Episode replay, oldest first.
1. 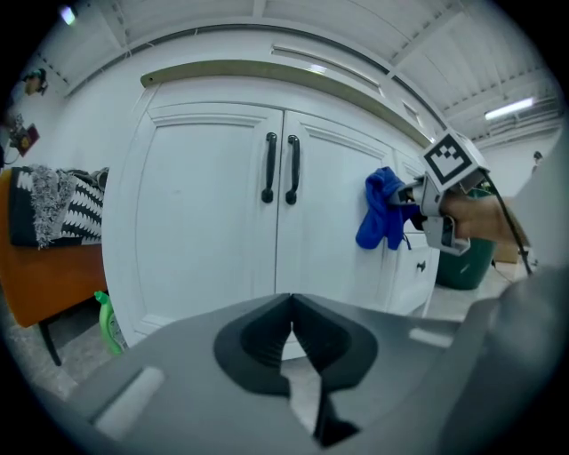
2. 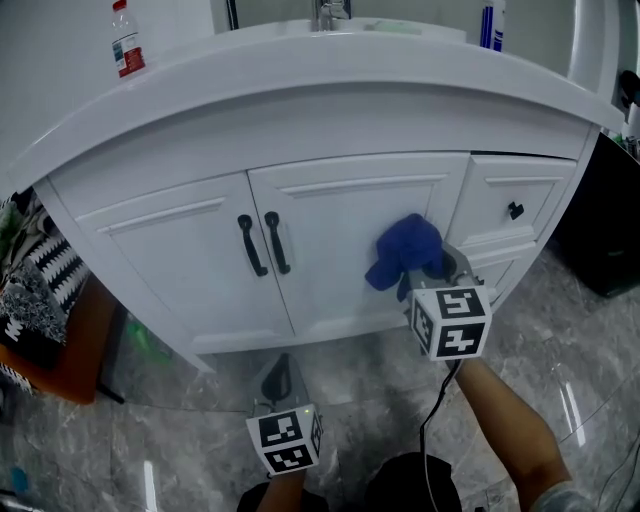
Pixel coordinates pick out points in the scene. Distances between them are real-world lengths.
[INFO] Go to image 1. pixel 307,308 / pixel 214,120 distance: 29.5 cm
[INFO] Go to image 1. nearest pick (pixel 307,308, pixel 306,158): pixel 307,308
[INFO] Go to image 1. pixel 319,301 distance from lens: 8.7 cm
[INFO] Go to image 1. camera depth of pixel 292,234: 20.9 cm
